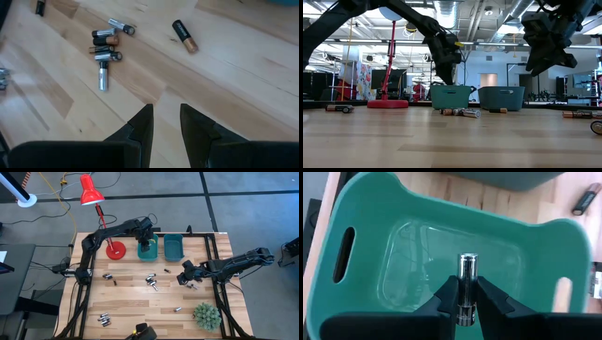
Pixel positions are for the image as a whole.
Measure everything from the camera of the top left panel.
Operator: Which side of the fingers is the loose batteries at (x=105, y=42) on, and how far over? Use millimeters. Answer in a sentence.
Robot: The left-right offset of the loose batteries at (x=105, y=42) with respect to the end effector is 91mm to the left.
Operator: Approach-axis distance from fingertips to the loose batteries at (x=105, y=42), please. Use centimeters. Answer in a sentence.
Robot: The along-axis distance from the fingertips to the loose batteries at (x=105, y=42) works out to 17.2cm.
